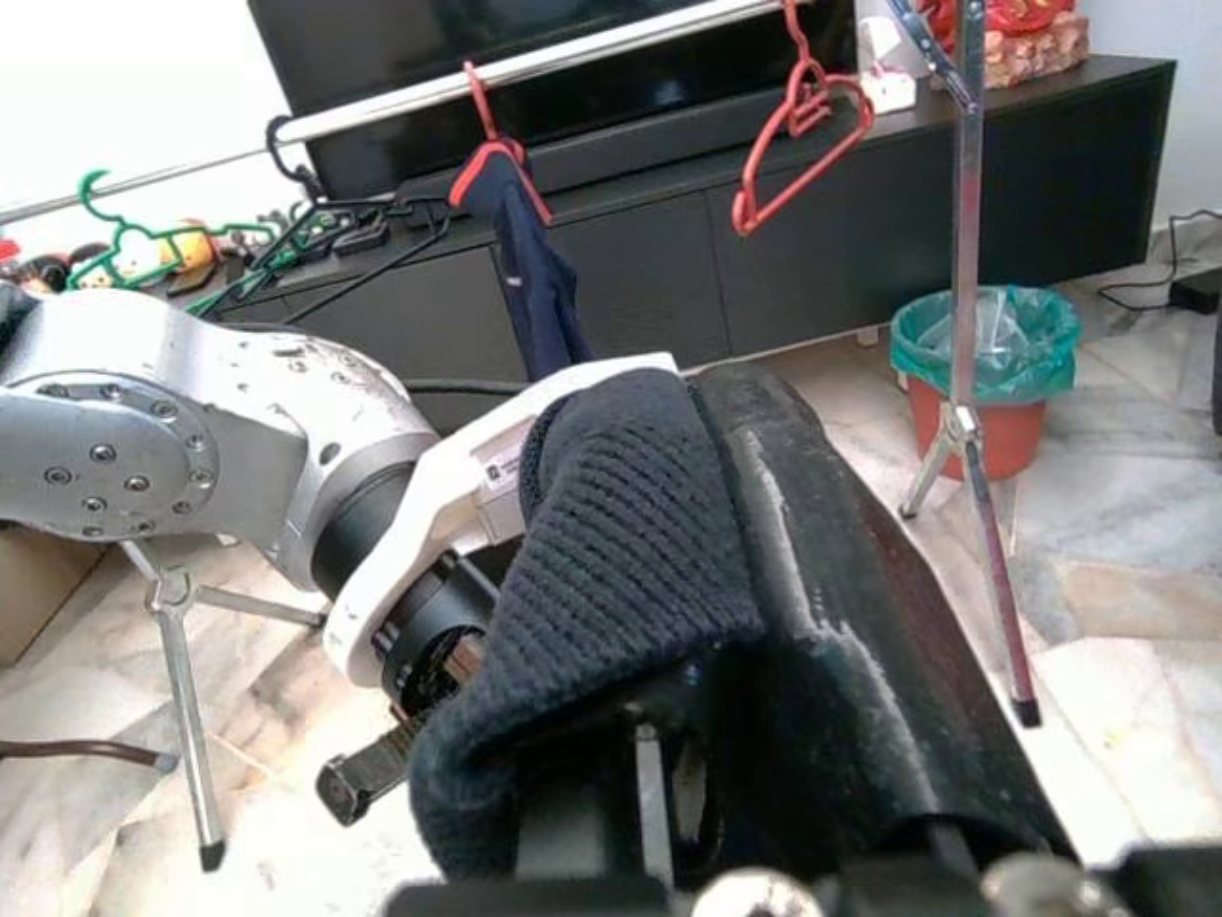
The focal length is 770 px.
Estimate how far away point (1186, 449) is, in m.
1.208
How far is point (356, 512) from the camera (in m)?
0.209
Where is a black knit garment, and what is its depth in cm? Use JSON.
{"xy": [625, 581], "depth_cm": 7.0}
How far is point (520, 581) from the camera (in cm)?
7.4
